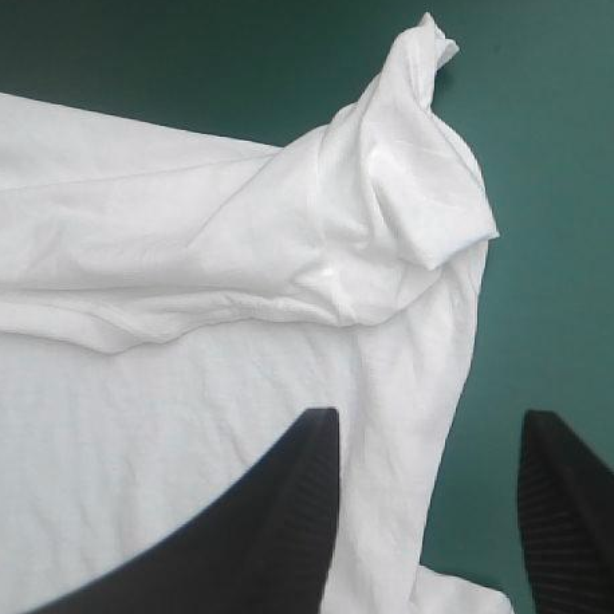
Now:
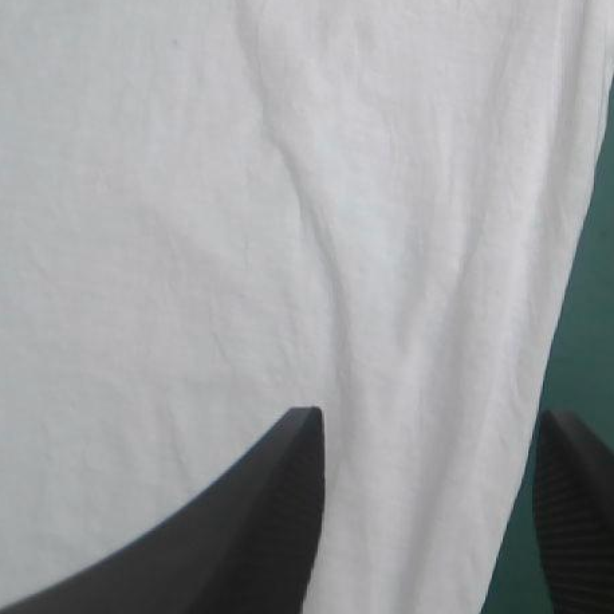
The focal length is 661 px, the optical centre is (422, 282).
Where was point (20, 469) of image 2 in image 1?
out of view
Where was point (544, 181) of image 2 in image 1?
[350, 386]
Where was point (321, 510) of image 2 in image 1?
on the gripper
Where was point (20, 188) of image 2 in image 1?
out of view
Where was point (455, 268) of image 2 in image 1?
hidden
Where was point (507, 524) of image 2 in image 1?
out of view
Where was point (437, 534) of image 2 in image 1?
out of view
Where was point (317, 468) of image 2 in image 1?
on the gripper
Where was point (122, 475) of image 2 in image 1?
out of view
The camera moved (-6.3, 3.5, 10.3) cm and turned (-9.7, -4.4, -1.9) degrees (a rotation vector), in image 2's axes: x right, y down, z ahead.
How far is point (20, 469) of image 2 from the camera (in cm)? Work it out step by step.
In image 1: out of view, so can't triangulate
Depth ≈ 28.0 cm
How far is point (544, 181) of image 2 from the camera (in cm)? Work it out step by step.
In image 1: (350, 386)
Lens distortion: small
Corrected for the turn = (350, 386) rotated by (9.7, 4.4, 1.9) degrees = (400, 271)
Disparity in x = 400 − 544 = -144 px
Pixels from centre = 400 − 422 = -22 px
Depth = (focal length × move right − pixels from centre × move ahead) / disparity = (661 × (-6.3) − (-22) × 10.3) / (-144) = (-4164.3 − (-226.6)) / (-144) = -3937.7 / (-144) = 27.3 cm
